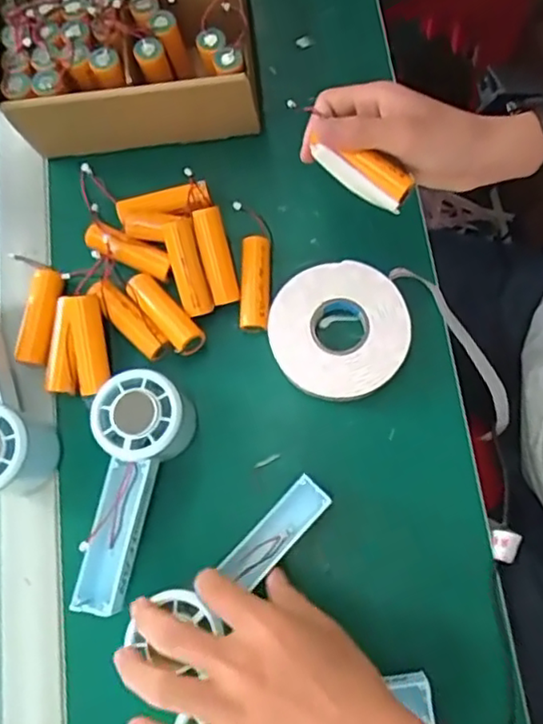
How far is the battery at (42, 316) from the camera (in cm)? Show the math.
Opposite edges: (50, 268), (28, 365)
True span ≈ 7.3 cm
Span in pixels = √((50 − 28)² + (365 − 268)²) = 99 px
Focal length ≈ 630 px
Depth = focal length × true span / span in pixels = 630 × 7.3 / 99 = 46.5 cm
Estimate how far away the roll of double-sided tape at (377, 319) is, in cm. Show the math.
Opposite edges: (267, 331), (411, 331)
True span ≈ 10.8 cm
Span in pixels = 411 − 267 = 144 px
Depth = focal length × true span / span in pixels = 630 × 10.8 / 144 = 47.2 cm
